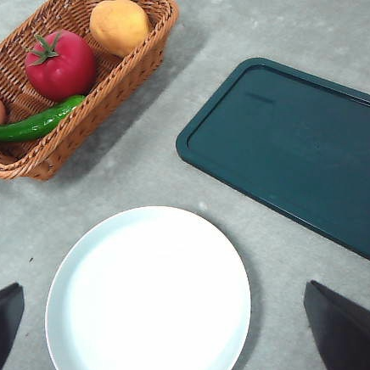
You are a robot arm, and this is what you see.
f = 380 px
Image-frame vertical shift to point the jaws at the wicker basket at 101,94:
Up
the wicker basket at 101,94 left/right of gripper:
Left
sideways move to the tomato at 61,64:
Left by 116 mm
sideways offset of the dark rectangular tray at 309,156 from fingertips:
Right by 146 mm
